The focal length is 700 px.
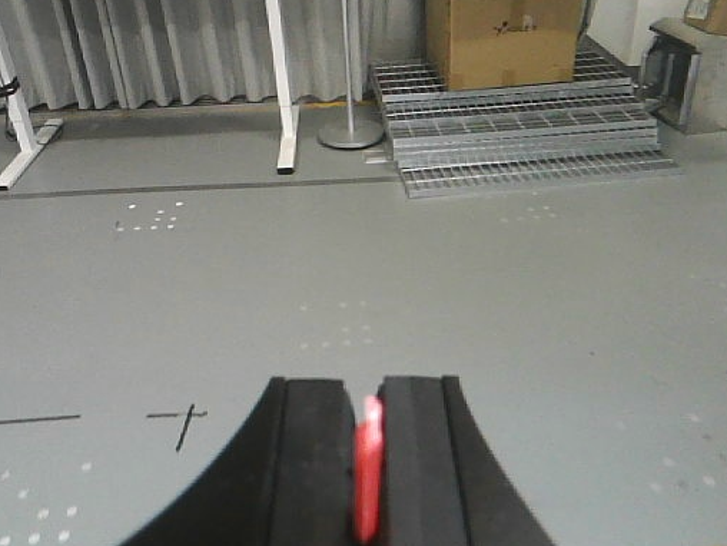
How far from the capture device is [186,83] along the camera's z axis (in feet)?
10.063

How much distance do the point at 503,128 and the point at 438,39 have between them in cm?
46.6

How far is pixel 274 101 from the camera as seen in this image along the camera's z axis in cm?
313.3

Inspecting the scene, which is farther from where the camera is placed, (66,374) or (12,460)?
(66,374)

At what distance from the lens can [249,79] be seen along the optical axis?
3.071 meters

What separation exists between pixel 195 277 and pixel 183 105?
138.7 cm

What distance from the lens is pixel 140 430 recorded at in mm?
1519

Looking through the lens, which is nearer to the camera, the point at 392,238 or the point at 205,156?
the point at 392,238

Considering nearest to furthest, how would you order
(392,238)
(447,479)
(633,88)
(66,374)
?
(447,479) < (66,374) < (392,238) < (633,88)

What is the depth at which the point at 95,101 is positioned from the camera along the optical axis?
10.086 feet

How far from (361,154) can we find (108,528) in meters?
1.705

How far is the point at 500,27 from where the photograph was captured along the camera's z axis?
2504 millimetres

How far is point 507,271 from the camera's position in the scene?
197.0cm

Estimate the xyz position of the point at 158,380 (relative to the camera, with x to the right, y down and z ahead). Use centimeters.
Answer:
(-47.4, 24.7, 164.6)

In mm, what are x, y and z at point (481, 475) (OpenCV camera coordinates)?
(18, 31, 110)

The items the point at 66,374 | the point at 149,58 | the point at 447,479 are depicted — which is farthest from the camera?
the point at 149,58

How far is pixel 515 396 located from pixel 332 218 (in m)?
0.943

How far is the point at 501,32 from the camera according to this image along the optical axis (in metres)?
2.515

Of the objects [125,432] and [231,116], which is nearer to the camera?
[125,432]

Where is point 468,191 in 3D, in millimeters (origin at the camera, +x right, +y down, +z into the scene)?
(357, -277, 2379)

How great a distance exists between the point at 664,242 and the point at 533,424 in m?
0.878

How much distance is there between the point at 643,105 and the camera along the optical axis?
8.516ft

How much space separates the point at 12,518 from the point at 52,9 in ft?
7.491
